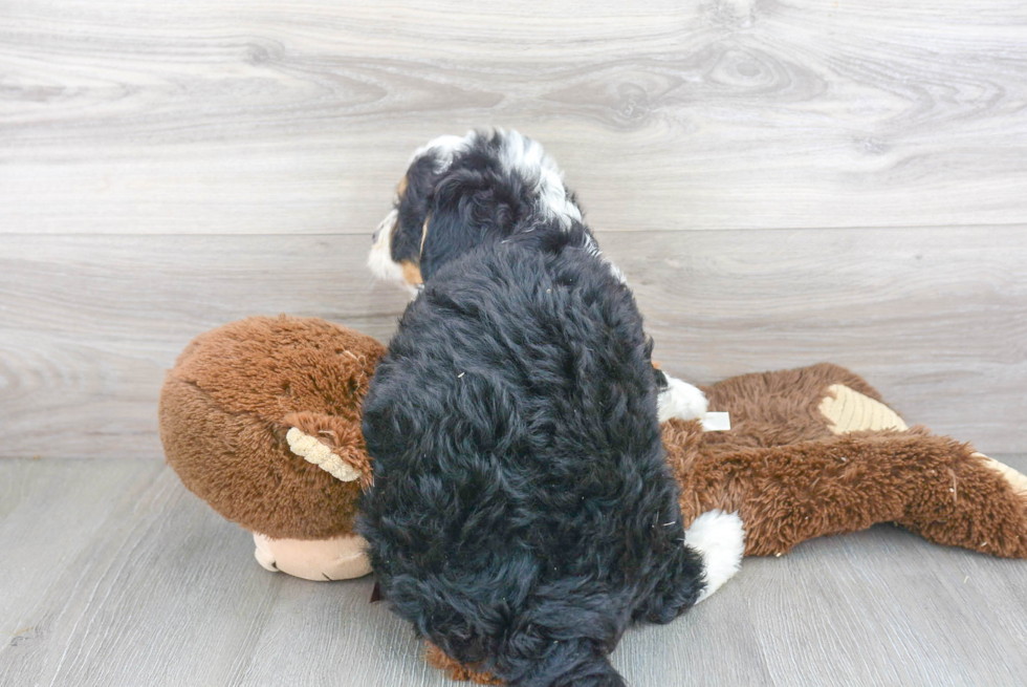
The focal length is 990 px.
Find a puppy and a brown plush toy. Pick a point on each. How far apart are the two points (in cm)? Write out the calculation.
Puppy: at (487, 214), depth ≈ 70.7 cm
Brown plush toy: at (277, 437), depth ≈ 64.1 cm
Difference across the image ≈ 20.5 cm
Depth difference = 70.7 - 64.1 = 6.6 cm
Total distance = √(difference across the image² + depth difference²) = √(20.5² + 6.6²) = 21.5 cm
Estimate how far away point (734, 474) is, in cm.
75.4
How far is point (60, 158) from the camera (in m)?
0.867
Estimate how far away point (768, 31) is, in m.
0.828
